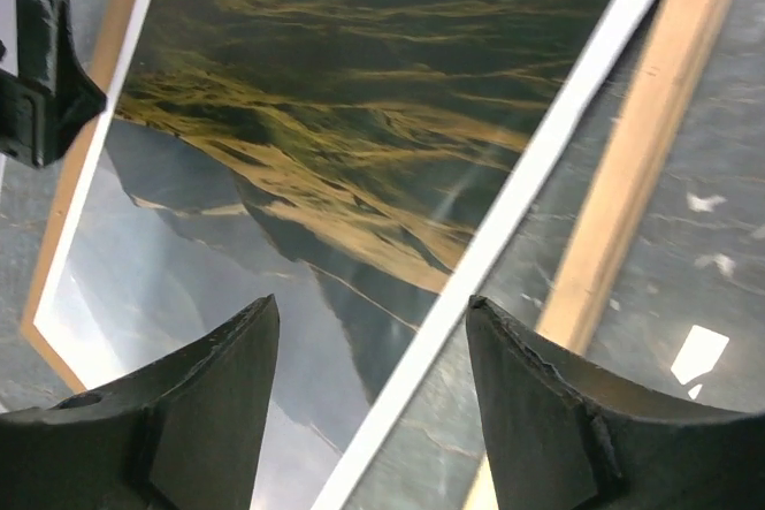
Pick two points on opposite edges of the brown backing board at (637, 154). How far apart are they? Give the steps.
Actual size ≈ 2.2 cm
Opposite edges: (609, 143), (662, 165)
Size in pixels = √((662 − 609)² + (165 − 143)²) = 57 px
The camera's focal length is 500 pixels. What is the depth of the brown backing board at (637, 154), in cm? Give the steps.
Depth = focal length × actual size ÷ size in pixels = 500 × 2.2 ÷ 57 = 19.3 cm
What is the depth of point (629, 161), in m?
0.189
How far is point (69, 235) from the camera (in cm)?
38.8
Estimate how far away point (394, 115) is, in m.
0.252
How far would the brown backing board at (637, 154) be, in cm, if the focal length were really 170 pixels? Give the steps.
Depth = focal length × actual size ÷ size in pixels = 170 × 2.2 ÷ 57 = 6.6 cm
